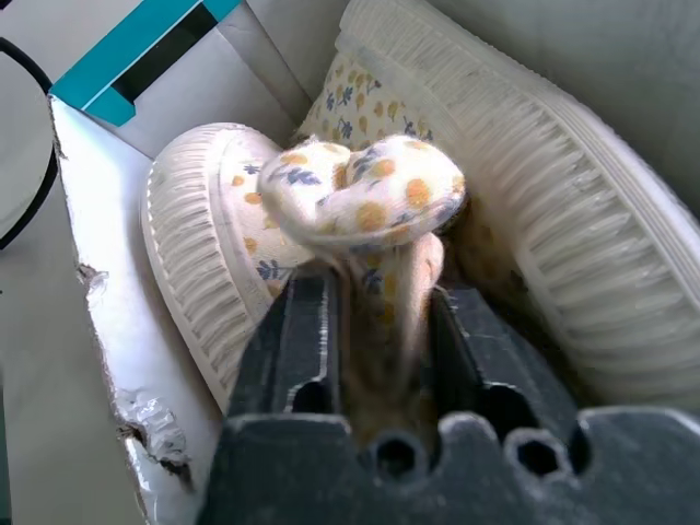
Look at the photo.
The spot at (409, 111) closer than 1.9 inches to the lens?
no
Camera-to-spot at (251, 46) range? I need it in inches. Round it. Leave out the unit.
6
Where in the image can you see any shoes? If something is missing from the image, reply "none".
(368, 202)
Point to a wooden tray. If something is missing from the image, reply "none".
none
